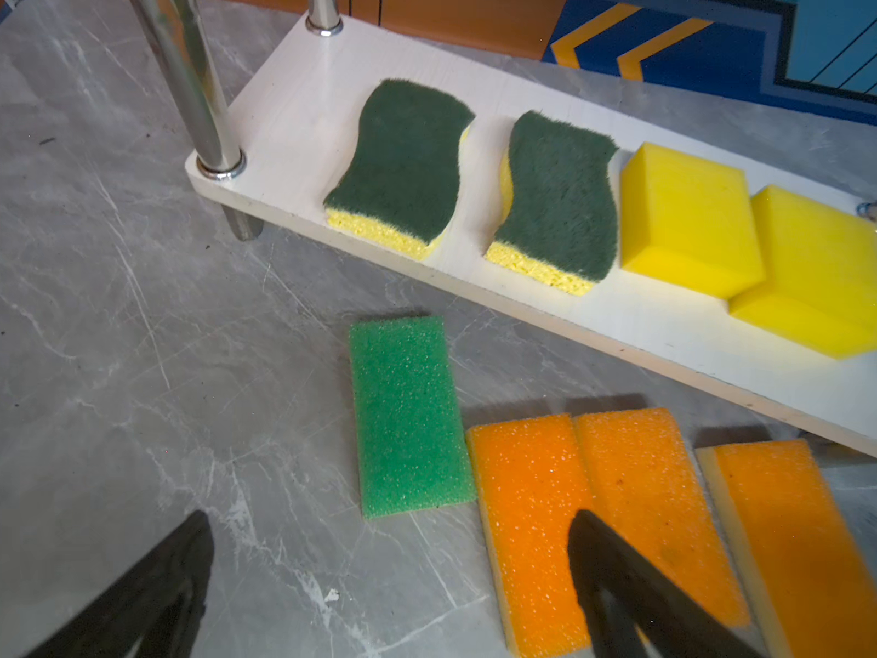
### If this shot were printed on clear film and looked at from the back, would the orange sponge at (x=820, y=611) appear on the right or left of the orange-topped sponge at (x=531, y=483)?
left

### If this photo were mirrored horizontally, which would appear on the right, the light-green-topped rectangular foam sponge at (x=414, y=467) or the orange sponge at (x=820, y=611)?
the light-green-topped rectangular foam sponge

